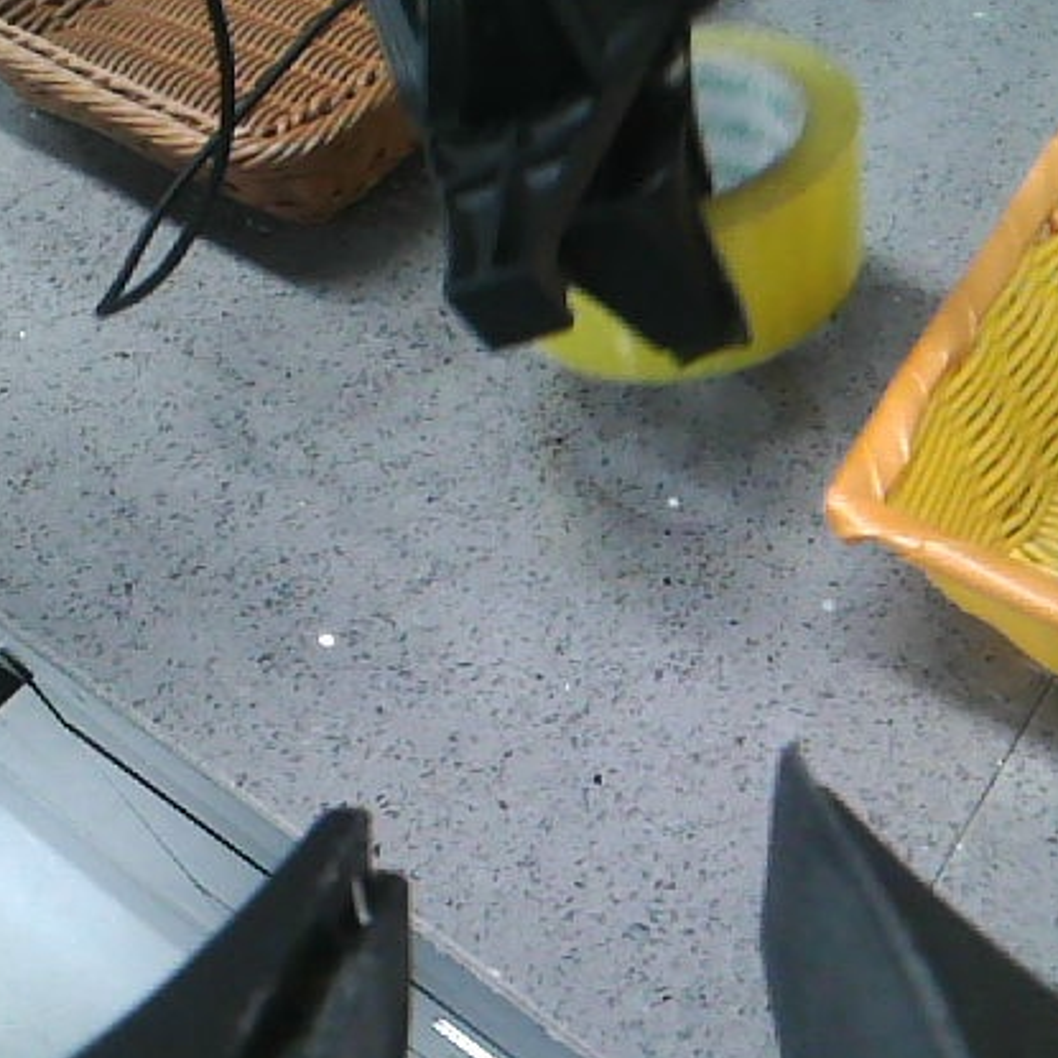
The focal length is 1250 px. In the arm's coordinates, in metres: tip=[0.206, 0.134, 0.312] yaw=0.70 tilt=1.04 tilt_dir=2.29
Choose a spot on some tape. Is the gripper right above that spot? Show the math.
Tape: pixel (778, 110)
Spot straight below the gripper: below the image
Error right in the image ≈ 0.059 m
Error up in the image ≈ 0.278 m
Image right, in the arm's axes = (cos(yaw), sin(yaw)) = (cos(0.70), sin(0.70)) = (0.765, 0.644)
Image up, in the arm's axes = (-sin(yaw), cos(yaw)) = (-0.644, 0.765)
Move = error right · image right + error up · image up = 0.059 · (0.765, 0.644) + 0.278 · (-0.644, 0.765) = (-0.134, 0.251) m
Target = tip + move = (0.206, 0.134) + (-0.134, 0.251) = (0.072, 0.385) m
Length of the move = √((-0.134)² + 0.251²) = 0.285 m
Lined up (within 0.02 m)? 0.285 ≥ 0.02, so no
